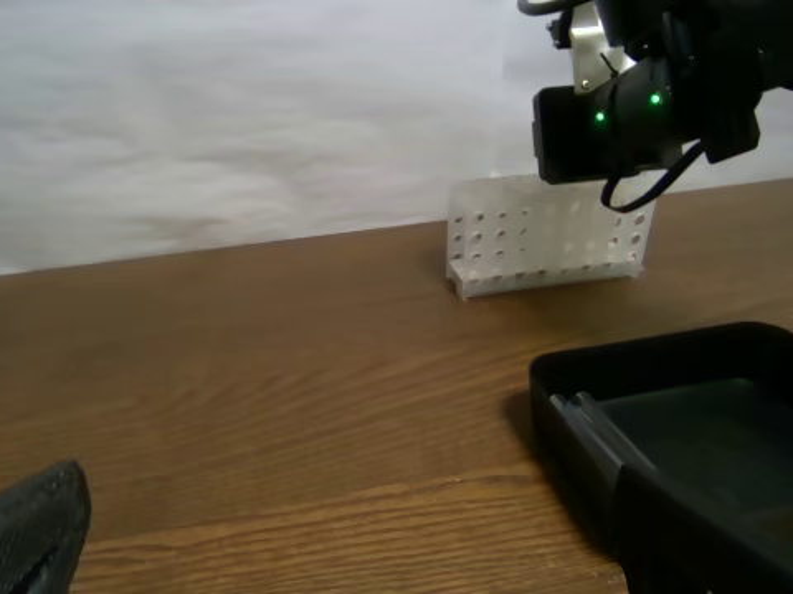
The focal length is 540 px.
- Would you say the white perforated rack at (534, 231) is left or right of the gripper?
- right
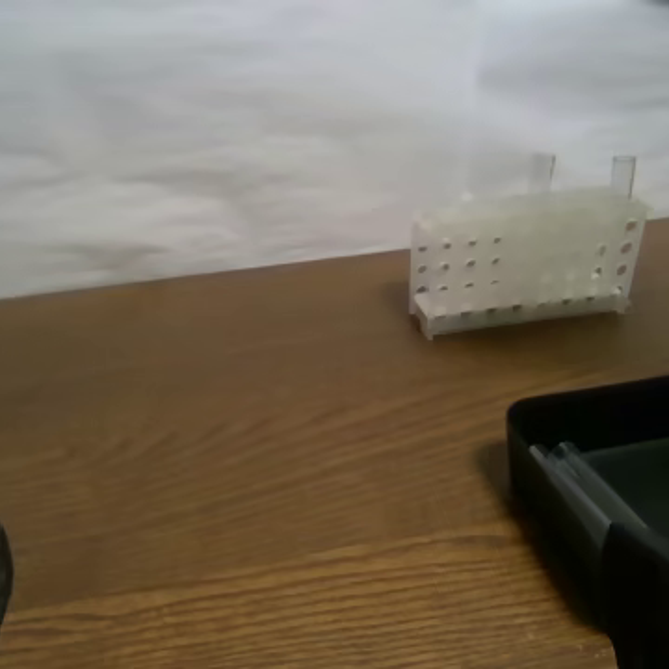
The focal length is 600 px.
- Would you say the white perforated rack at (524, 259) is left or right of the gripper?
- right
